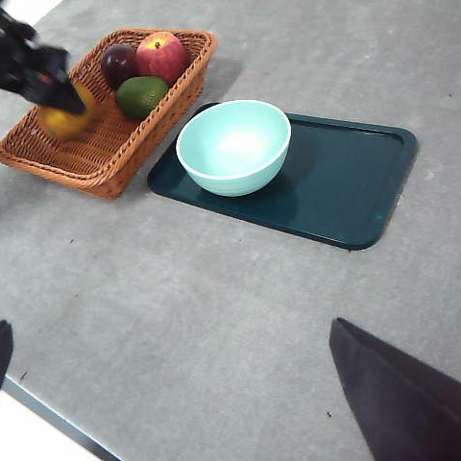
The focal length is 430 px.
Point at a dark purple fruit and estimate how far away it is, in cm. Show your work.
Location: (119, 66)
Endpoints: (103, 73), (134, 54)
Apparent span = sqrt((134 - 103)**2 + (73 - 54)**2) = 36 px
Actual span ~ 5.2 cm
Distance = focal length * actual span / apparent span = 430 * 5.2 / 36 = 62.1 cm
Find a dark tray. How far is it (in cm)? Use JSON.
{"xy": [332, 194], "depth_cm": 44.1}
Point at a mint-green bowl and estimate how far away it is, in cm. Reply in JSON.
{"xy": [232, 146], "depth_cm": 50.4}
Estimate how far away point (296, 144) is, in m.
0.499
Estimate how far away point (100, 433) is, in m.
0.361
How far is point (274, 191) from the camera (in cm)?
46.4
